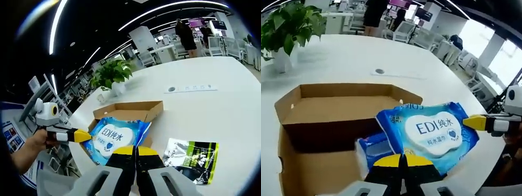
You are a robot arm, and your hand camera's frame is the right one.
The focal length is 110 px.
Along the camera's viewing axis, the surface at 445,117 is 18 cm out.
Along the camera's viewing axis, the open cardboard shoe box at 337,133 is 19 cm out.
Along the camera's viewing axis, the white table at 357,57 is 53 cm out.
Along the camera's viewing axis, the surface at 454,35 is 309 cm out.
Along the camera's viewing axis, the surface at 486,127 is 14 cm out.
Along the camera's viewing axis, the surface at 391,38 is 236 cm out.
